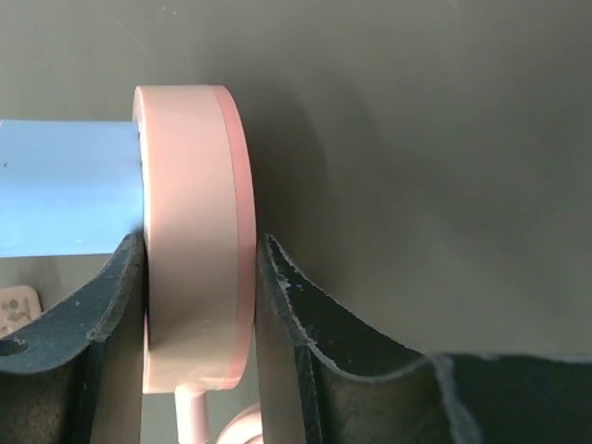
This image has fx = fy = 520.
Input: Estimate the pink socket's real width, not how big it looks in the image. Report lengths in centimetres. Just the number.
Output: 2.8
Input: camera to the pink socket distance pls
Report lengths in centimetres. Just the number.
Output: 13.7
Input: In the real world, how long is the pink socket in centimetres? Just the number.
Output: 9.0
